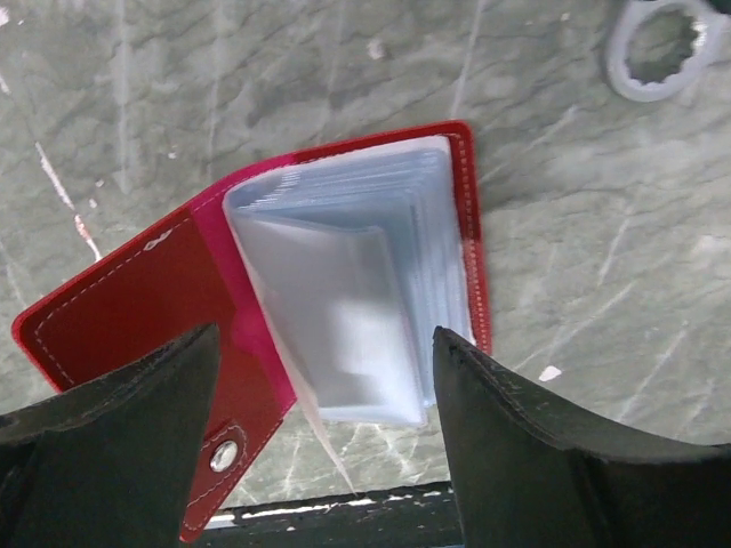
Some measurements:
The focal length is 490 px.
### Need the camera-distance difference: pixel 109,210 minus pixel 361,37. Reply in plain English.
Along the optical axis, pixel 109,210 lies beyond pixel 361,37 by 2.7 cm.

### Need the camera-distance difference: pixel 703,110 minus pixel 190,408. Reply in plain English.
Along the optical axis, pixel 703,110 lies beyond pixel 190,408 by 4.5 cm.

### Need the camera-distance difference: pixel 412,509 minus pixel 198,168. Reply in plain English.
Along the optical axis, pixel 412,509 lies beyond pixel 198,168 by 12.0 cm.

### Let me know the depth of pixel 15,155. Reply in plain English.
Pixel 15,155 appears at a camera distance of 16.1 cm.

